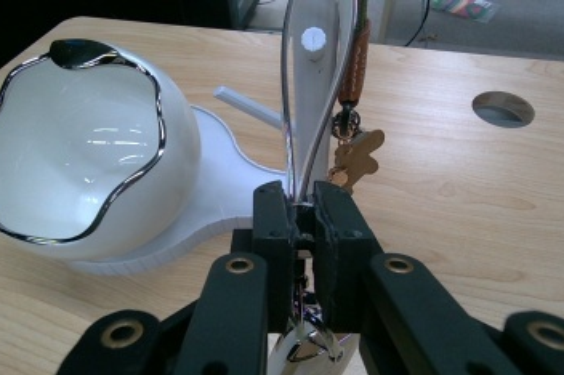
Question: how wide the white bowl is?
Answer: 13.5 cm.

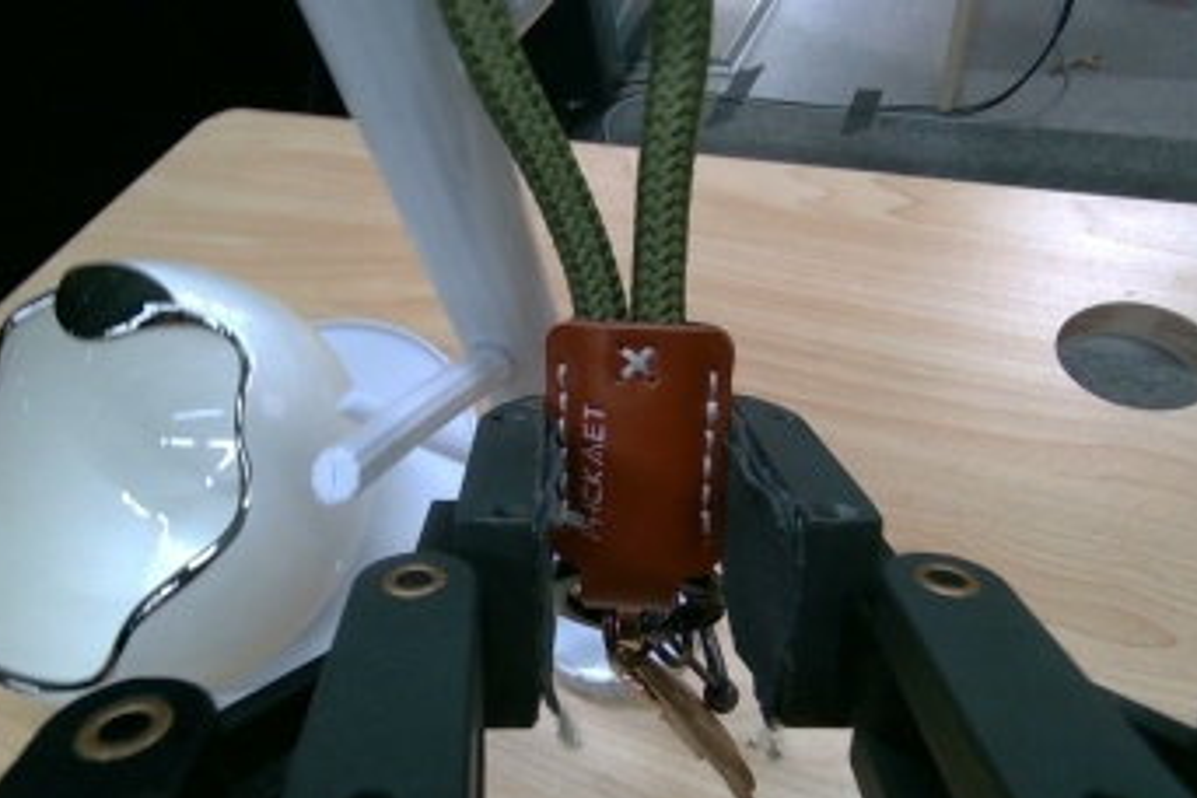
Question: how wide the brown leather tag is?
Answer: 1.9 cm.

